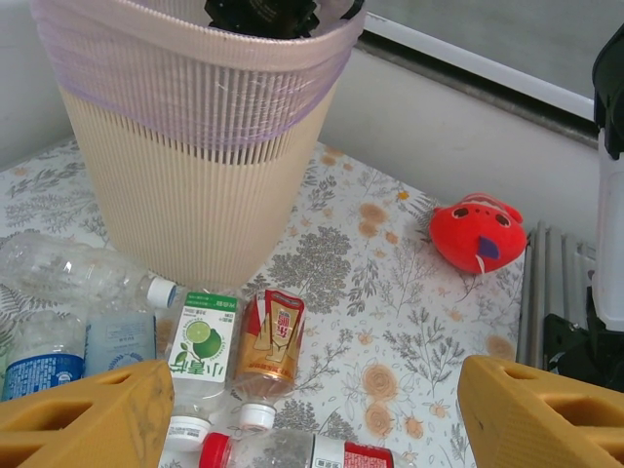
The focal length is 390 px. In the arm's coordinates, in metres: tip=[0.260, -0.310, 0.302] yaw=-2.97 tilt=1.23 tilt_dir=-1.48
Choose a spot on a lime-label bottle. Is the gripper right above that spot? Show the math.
Lime-label bottle: at (200, 357)
Where the gripper would land: below the image
Gap right in the image ~ -0.052 m
Gap up in the image ~ 0.126 m
Image right, in the arm's axes = (cos(yaw), sin(yaw)) = (cos(-2.97), sin(-2.97)) = (-0.985, -0.171)
Image up, in the arm's axes = (-sin(yaw), cos(yaw)) = (0.171, -0.985)
Move = gap right * image right + gap up * image up = -0.052 * (-0.985, -0.171) + 0.126 * (0.171, -0.985) = (0.073, -0.115) m
New position = tip + move = (0.260, -0.310) + (0.073, -0.115) = (0.333, -0.425) m
Distance to move = sqrt(0.073**2 + (-0.115)**2) = 0.136 m
Lined up (within 0.02 m)? 0.136 >= 0.02, so no
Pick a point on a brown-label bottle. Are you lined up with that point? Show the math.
Brown-label bottle: at (274, 341)
Where the gripper would land: below the image
Gap right in the image ~ 0.013 m
Gap up in the image ~ 0.141 m
Image right, in the arm's axes = (cos(yaw), sin(yaw)) = (cos(-2.97), sin(-2.97)) = (-0.985, -0.171)
Image up, in the arm's axes = (-sin(yaw), cos(yaw)) = (0.171, -0.985)
Move = gap right * image right + gap up * image up = 0.013 * (-0.985, -0.171) + 0.141 * (0.171, -0.985) = (0.011, -0.141) m
New position = tip + move = (0.260, -0.310) + (0.011, -0.141) = (0.271, -0.451) m
Distance to move = sqrt(0.011**2 + (-0.141)**2) = 0.141 m
Lined up (within 0.02 m)? 0.141 >= 0.02, so no
